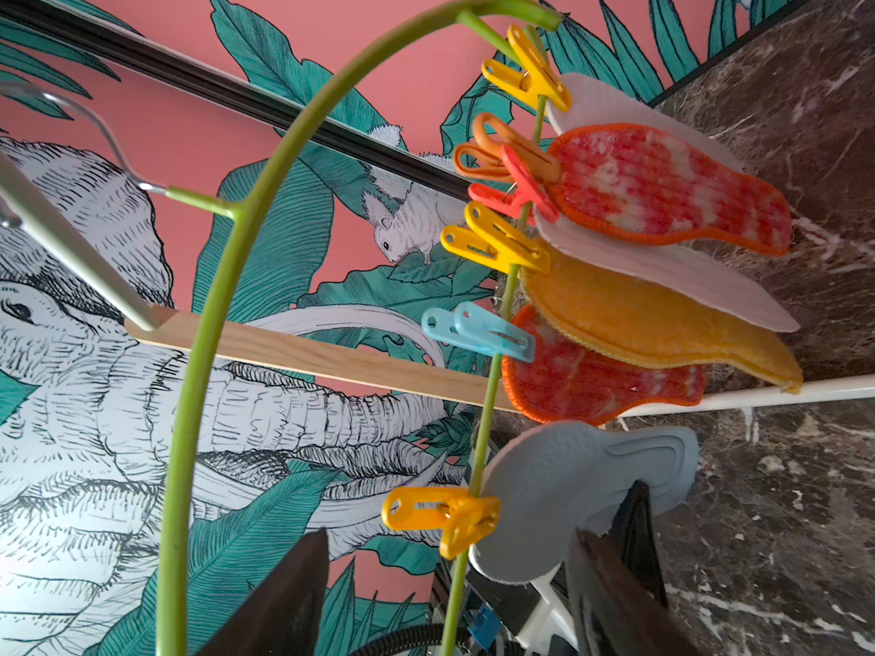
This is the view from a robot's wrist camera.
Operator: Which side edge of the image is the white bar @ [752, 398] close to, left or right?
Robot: Right
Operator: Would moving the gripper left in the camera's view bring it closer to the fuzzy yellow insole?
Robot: No
